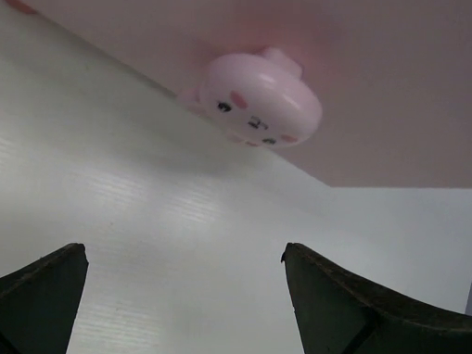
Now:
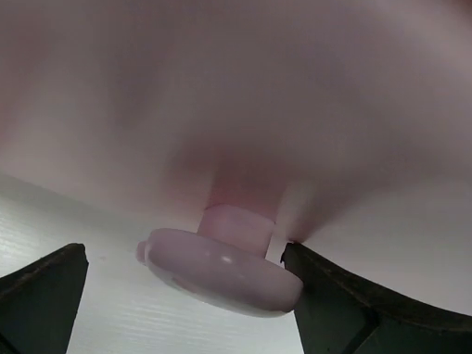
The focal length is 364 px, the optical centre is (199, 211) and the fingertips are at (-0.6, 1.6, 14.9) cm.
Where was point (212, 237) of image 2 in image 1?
[267, 59]
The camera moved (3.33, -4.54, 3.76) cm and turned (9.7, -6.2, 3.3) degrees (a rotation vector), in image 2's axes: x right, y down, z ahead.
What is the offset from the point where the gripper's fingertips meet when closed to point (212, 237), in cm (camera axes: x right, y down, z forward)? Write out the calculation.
Same point in image 1: (267, 59)
Lens distortion: small
Corrected for the turn = (267, 59) rotated by (-9.7, 6.2, -3.3) degrees = (297, 120)
Shift in y = 120 - 237 = -117 px
Pixels from centre = 120 - 211 = -91 px
Depth = (focal length * move down - pixels from centre * move ahead) / shift = (364 * (-4.54) - (-91) * 3.76) / (-117) = (-1652.56 - (-342.16)) / (-117) = -1310.4 / (-117) = 11.2 cm
Right of the camera = (x - centre x) * depth / focal length = (212 - 199) * 11.2 / 364 = 0.4 cm
Down from the camera = (y - centre y) * depth / focal length = (237 - 211) * 11.2 / 364 = 0.8 cm
From the fingertips = (right, down, depth) - fingertips = (0.4, 0.8, 11.2) - (-0.6, 1.6, 14.9) = (1.0, -0.8, -3.7) cm
Between the fingers? no
